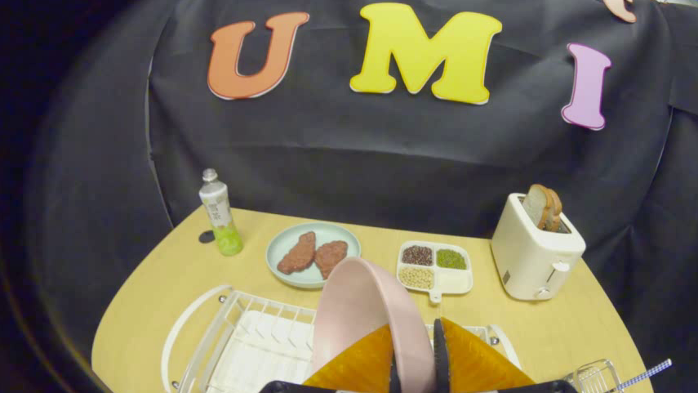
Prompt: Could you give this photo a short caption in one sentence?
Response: A gripper holds a pink dish above a table set with a toaster, a plate of food and a dish rack.

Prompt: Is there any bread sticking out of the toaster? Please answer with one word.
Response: Yes

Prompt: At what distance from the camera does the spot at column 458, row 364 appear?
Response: ~0.080 meters.

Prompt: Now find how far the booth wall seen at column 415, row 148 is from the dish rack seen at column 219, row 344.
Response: ~0.663 meters.

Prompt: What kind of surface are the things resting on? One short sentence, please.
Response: They are resting on a light wood-coloured table in front of a black cloth backdrop.

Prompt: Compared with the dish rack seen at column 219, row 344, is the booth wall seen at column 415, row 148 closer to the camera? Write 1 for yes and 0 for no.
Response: 0

